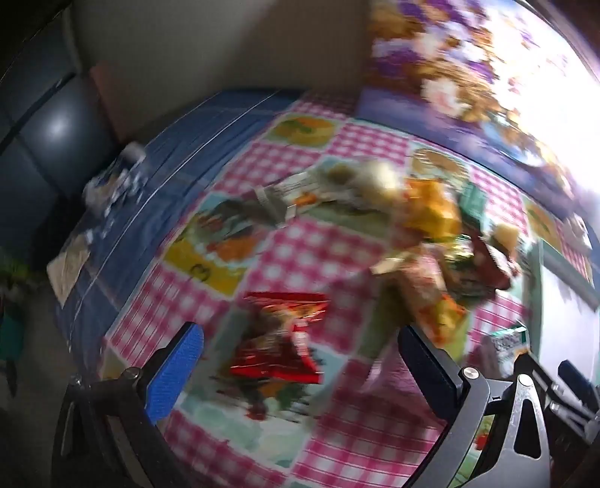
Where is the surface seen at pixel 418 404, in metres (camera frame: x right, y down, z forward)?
(0.109, 0.134, 0.159)

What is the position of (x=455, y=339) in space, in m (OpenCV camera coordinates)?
(0.159, 0.083, 0.184)

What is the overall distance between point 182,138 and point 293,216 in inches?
13.76

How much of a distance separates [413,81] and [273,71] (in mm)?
368

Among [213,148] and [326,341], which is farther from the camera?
[213,148]

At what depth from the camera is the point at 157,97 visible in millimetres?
655

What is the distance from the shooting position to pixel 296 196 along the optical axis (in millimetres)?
259

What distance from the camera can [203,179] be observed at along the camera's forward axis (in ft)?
1.051

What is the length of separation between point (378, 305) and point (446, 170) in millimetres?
263

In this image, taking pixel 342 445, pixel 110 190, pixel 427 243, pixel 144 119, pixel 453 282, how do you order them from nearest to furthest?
pixel 342 445 < pixel 453 282 < pixel 427 243 < pixel 110 190 < pixel 144 119

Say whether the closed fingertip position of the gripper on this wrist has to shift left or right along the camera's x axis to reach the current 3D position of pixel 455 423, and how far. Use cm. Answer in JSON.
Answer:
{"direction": "right", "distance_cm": 4.5}

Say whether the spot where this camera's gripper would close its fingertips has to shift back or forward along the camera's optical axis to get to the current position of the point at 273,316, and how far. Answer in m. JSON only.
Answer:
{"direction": "forward", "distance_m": 0.041}

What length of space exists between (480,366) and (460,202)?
0.202 metres

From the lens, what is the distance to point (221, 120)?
0.419m

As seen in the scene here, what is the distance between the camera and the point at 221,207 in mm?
287

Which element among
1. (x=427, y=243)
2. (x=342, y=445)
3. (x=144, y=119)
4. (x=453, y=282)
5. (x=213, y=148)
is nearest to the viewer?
(x=342, y=445)

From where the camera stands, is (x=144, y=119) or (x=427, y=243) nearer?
(x=427, y=243)

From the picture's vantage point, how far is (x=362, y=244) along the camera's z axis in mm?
245

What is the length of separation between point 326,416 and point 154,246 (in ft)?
0.932

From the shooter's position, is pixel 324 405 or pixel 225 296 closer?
pixel 324 405

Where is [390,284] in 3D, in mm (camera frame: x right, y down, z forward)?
(93, 27, 220)

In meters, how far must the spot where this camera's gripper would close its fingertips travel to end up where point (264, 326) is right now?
0.053

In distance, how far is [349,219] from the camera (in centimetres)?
26.2

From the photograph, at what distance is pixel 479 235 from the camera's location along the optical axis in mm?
184

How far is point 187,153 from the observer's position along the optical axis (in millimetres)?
366

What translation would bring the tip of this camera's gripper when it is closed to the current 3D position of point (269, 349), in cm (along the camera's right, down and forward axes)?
(-2.1, 3.2, 2.9)

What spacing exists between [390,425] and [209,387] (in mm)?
170
